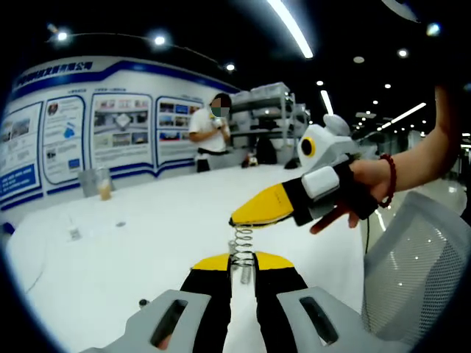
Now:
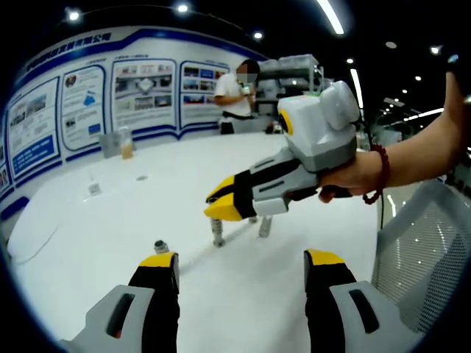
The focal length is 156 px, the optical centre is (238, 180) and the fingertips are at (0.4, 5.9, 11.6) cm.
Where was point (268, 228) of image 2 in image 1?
[249, 275]
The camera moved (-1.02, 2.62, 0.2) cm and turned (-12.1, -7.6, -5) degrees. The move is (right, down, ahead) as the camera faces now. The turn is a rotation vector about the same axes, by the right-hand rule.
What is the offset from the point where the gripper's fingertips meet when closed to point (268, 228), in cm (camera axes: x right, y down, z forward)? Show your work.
Match in image 1: (249, 275)
Lens distortion: too large to triangulate
Depth ~ 24.3 cm
Right of the camera ~ 4.9 cm
Down from the camera ~ 7.9 cm
From the fingertips = (right, down, depth) - fingertips = (4.9, 7.9, 24.3) - (0.4, 5.9, 11.6) = (4.5, 2.0, 12.7) cm
Between the fingers? no
